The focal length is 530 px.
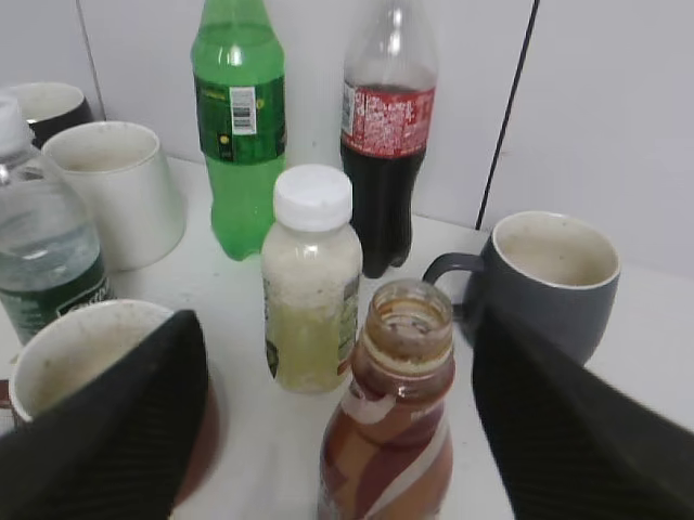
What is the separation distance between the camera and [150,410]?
86 millimetres

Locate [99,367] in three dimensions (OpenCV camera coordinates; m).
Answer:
(-0.132, 0.067, 0.283)

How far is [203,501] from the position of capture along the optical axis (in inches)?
10.79

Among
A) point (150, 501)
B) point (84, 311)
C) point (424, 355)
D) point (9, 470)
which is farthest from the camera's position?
point (84, 311)

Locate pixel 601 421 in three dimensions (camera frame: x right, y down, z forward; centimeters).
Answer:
(3.5, 2.5, 7.4)

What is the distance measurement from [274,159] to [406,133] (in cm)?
9.7

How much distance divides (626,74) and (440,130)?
0.446ft

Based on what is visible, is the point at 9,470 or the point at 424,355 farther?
the point at 424,355

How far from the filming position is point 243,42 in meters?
0.331

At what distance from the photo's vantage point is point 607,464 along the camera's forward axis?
0.068m

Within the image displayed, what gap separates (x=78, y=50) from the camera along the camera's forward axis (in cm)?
51.5

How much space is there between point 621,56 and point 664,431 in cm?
35.2

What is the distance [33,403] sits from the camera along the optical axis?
0.233m

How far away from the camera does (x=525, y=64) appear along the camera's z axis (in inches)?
15.04

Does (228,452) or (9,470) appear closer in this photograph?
(9,470)

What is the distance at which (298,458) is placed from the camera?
0.966 feet

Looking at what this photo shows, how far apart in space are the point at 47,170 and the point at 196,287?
0.151 meters
